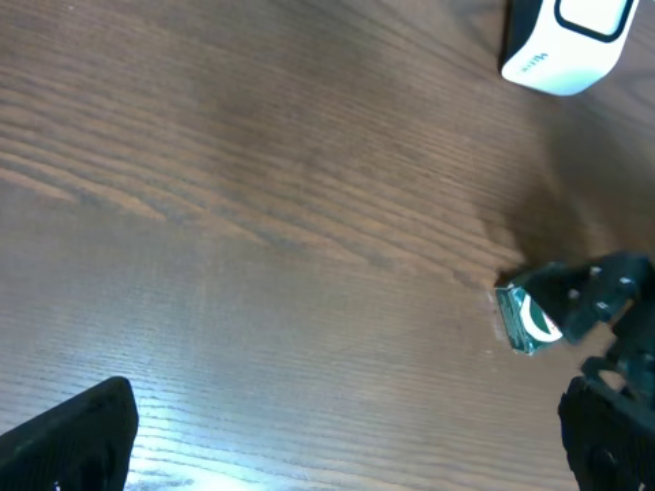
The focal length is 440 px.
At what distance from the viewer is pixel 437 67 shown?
1.302 feet

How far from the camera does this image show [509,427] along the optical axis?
0.395 meters

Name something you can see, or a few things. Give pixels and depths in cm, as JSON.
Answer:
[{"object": "box", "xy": [526, 317], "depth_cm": 36.9}, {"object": "scanner", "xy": [569, 41], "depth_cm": 35.8}]

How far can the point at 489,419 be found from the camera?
391 mm

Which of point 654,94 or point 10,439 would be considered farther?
point 654,94

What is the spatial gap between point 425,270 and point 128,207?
0.792ft

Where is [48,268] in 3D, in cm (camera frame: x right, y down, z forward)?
(-19.5, 1.6, 31.5)

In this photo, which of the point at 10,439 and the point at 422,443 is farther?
the point at 422,443

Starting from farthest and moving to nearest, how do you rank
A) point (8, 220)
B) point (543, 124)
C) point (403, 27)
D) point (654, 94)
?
point (654, 94), point (543, 124), point (403, 27), point (8, 220)

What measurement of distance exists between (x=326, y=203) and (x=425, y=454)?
23.0cm

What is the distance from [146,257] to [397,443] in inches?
9.92

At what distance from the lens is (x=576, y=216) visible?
425 mm

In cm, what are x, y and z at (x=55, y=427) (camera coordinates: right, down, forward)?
(-4.6, 3.1, 7.7)

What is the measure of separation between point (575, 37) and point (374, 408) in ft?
1.149

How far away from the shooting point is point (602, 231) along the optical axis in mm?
432

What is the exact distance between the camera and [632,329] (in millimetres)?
249

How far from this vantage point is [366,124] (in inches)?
14.86

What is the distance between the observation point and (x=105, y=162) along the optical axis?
1.075 feet
